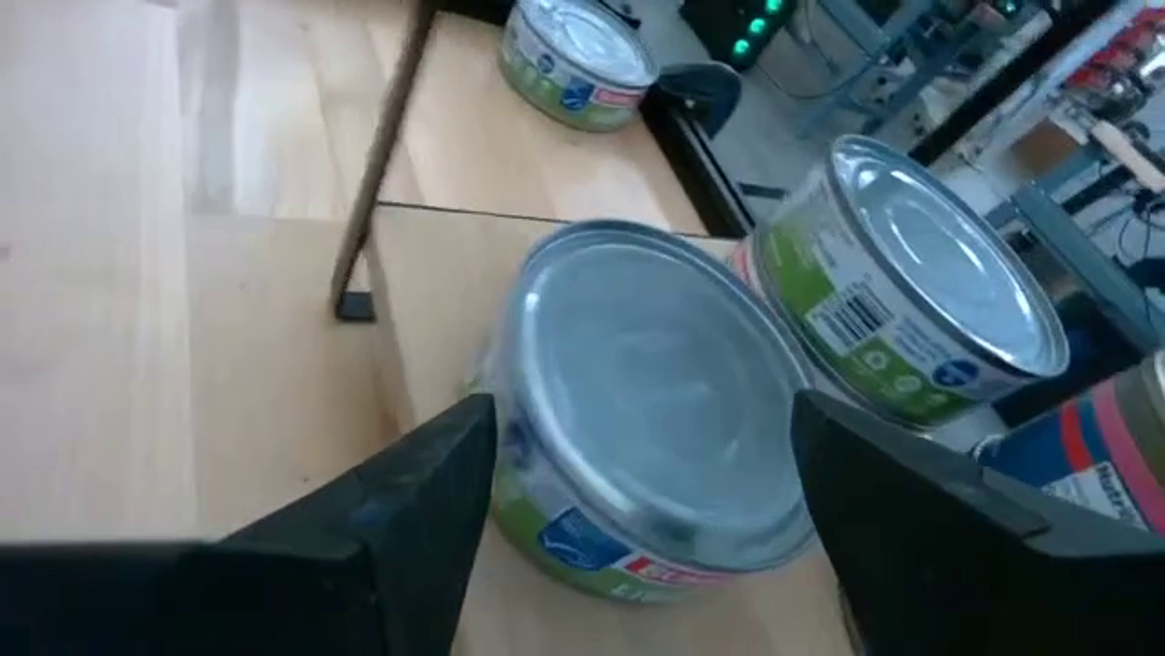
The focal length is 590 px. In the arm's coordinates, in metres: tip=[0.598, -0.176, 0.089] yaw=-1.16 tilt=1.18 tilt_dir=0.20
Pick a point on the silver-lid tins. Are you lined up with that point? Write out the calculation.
Silver-lid tins: at (912, 290)
Where the gripper would land if lowered straight down: (622, 446)
Error right in the picture: about 0.063 m
Error up in the picture: about 0.042 m
Picture right, in the arm's axes = (cos(yaw), sin(yaw)) = (cos(-1.16), sin(-1.16)) = (0.399, -0.917)
Picture up, in the arm's axes = (-sin(yaw), cos(yaw)) = (0.917, 0.399)
Move = error right * picture right + error up * picture up = 0.063 * (0.399, -0.917) + 0.042 * (0.917, 0.399) = (0.064, -0.041) m
New position = tip + move = (0.598, -0.176) + (0.064, -0.041) = (0.662, -0.217) m
Length of the move = sqrt(0.064^2 + (-0.041)^2) = 0.076 m
Lined up (within 0.02 m)? 0.076 >= 0.02, so no
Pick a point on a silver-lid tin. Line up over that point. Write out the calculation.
Silver-lid tin: at (648, 429)
Where the gripper would land if lowered straight down: (622, 446)
Error right in the picture: about 0.007 m
Error up in the picture: about 0.006 m
Picture right, in the arm's axes = (cos(yaw), sin(yaw)) = (cos(-1.16), sin(-1.16)) = (0.399, -0.917)
Picture up, in the arm's axes = (-sin(yaw), cos(yaw)) = (0.917, 0.399)
Move = error right * picture right + error up * picture up = 0.007 * (0.399, -0.917) + 0.006 * (0.917, 0.399) = (0.008, -0.004) m
New position = tip + move = (0.598, -0.176) + (0.008, -0.004) = (0.606, -0.180) m
Length of the move = sqrt(0.008^2 + (-0.004)^2) = 0.009 m
Lined up to begin with (within 0.02 m)? 0.009 < 0.02, so yes
